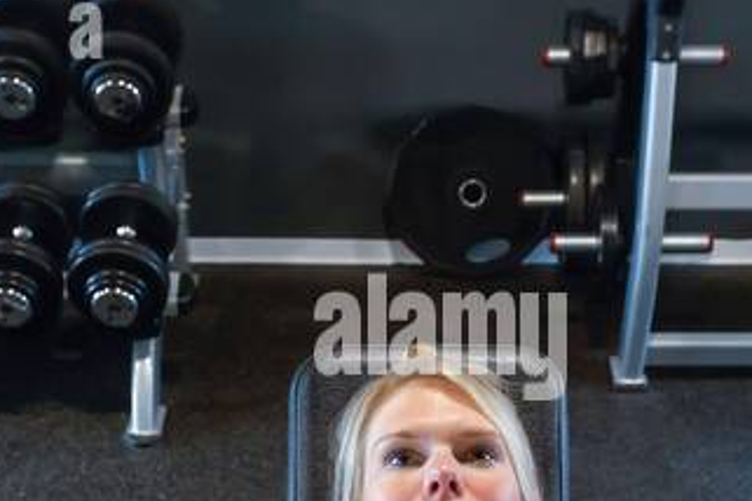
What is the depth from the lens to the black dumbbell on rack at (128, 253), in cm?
314.5
